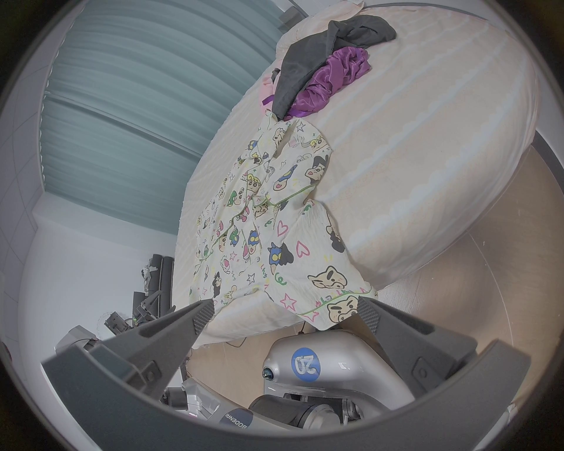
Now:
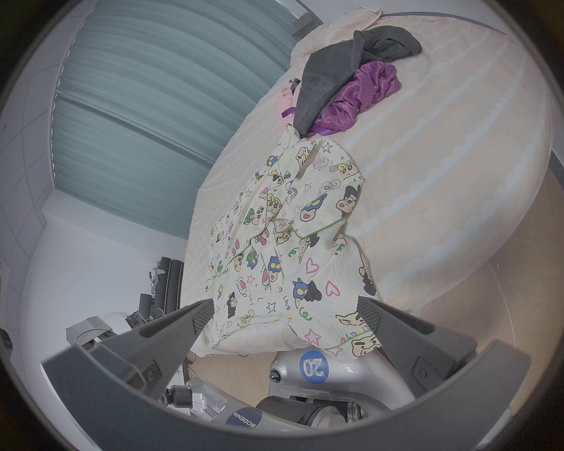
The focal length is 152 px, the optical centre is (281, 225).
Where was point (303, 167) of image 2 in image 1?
[279, 147]
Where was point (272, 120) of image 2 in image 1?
[255, 109]
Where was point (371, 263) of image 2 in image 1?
[339, 223]
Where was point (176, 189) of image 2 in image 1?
[165, 184]
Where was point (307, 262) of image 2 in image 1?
[278, 225]
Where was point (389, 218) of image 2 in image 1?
[354, 180]
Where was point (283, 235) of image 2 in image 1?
[260, 208]
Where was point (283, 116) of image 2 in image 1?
[264, 104]
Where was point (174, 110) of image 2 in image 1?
[161, 105]
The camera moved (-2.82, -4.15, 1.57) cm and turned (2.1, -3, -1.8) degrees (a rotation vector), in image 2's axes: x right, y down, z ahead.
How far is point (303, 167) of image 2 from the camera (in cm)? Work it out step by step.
Same point in image 1: (279, 147)
Lens distortion: small
Without the rotation = (279, 147) rotated by (-2.1, 3, 1.8) degrees = (289, 154)
Shift in x = 289 - 303 = -14 px
Pixels from centre = 289 - 281 = 8 px
Depth = (focal length * move right - pixels from centre * move ahead) / shift = (152 * (-2.82) - 8 * 1.57) / (-14) = (-428.64 - 12.56) / (-14) = -441.2 / (-14) = 31.5 cm
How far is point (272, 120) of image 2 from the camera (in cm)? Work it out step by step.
Same point in image 1: (255, 109)
Lens distortion: too large to triangulate
Estimated depth ~ 59.8 cm
